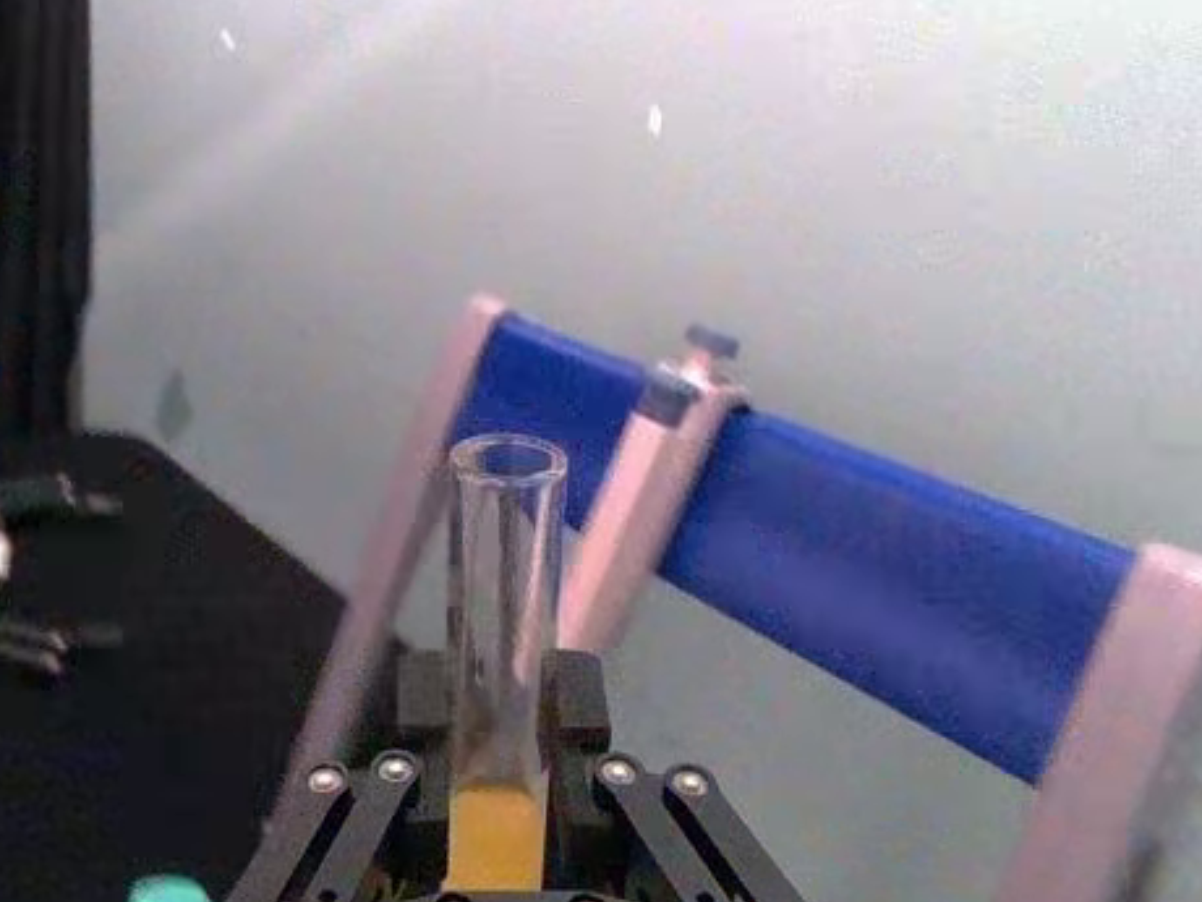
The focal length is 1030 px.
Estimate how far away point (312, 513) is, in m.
0.76
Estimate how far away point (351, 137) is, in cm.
69.7
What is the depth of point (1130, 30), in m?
0.35
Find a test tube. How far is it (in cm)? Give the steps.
Pixel: (489, 683)
Endpoints: (449, 661), (543, 663)
Apparent size = sqrt((543 - 449)^2 + (663 - 661)^2) = 94 px
Physical size: about 1.3 cm
Distance from the camera = focal length * physical size / apparent size = 1030 * 1.3 / 94 = 14.2 cm
